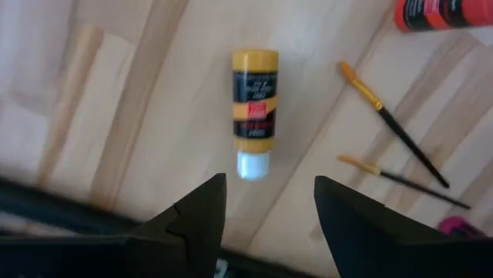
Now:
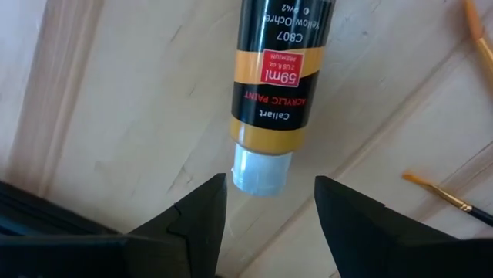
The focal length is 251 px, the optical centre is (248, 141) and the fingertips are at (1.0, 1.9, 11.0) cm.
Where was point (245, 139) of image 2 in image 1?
[243, 147]
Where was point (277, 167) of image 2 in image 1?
[263, 161]
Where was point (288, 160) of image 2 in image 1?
[268, 155]
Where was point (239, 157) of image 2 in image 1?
[240, 158]
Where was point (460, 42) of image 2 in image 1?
[345, 82]
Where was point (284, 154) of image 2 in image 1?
[266, 152]
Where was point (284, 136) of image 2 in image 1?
[264, 142]
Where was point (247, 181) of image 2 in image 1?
[247, 171]
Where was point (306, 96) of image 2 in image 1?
[272, 121]
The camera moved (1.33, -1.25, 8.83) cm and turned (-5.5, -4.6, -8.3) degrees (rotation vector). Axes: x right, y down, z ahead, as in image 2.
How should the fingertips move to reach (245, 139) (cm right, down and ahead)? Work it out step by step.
Match in image 1: (243, 147)
Lens distortion: small
Without the rotation = (243, 147) rotated by (5.5, 4.6, 8.3) degrees = (264, 124)
Shift in x = 264 - 245 = 19 px
Pixels from centre = 264 - 248 = 16 px
Depth = (focal length * move right - pixels from centre * move ahead) / shift = (251 * 1.33 - 16 * 8.83) / 19 = (333.83 - 141.28) / 19 = 192.55 / 19 = 10.1 cm
Right of the camera = (x - centre x) * depth / focal length = (245 - 248) * 10.1 / 251 = -0.1 cm
Down from the camera = (y - centre y) * depth / focal length = (139 - 141) * 10.1 / 251 = -0.1 cm
From the fingertips = (right, down, depth) - fingertips = (-0.1, -0.1, 10.1) - (1.0, 1.9, 11.0) = (-1.1, -2.0, -0.9) cm
Is that point where the fingertips would close? no
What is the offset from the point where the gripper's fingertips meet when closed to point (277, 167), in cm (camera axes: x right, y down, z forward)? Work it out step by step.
Match in image 1: (263, 161)
Lens distortion: small
Without the rotation = (263, 161) rotated by (5.5, 4.6, 8.3) degrees = (282, 140)
Shift in y = 140 - 167 = -27 px
Pixels from centre = 140 - 141 = -1 px
Depth = (focal length * move down - pixels from centre * move ahead) / shift = (251 * (-1.25) - (-1) * 8.83) / (-27) = (-313.75 - (-8.83)) / (-27) = -304.92 / (-27) = 11.3 cm
Right of the camera = (x - centre x) * depth / focal length = (277 - 248) * 11.3 / 251 = 1.3 cm
Down from the camera = (y - centre y) * depth / focal length = (167 - 141) * 11.3 / 251 = 1.2 cm
From the fingertips = (right, down, depth) - fingertips = (1.3, 1.2, 11.3) - (1.0, 1.9, 11.0) = (0.3, -0.7, 0.3) cm
Is that point where the fingertips would close? maybe
